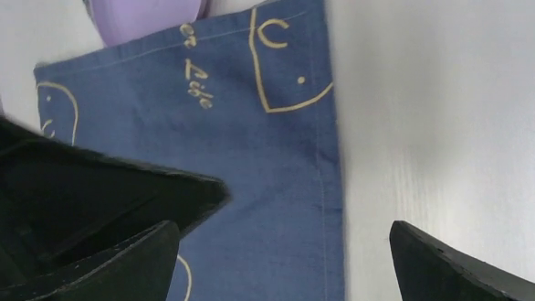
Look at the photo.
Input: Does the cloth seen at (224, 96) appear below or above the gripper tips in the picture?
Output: above
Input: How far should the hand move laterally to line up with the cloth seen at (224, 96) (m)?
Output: 0.072 metres to the left
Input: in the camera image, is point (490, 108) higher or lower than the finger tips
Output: higher
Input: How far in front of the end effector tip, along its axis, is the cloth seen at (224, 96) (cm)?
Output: 24.9 centimetres
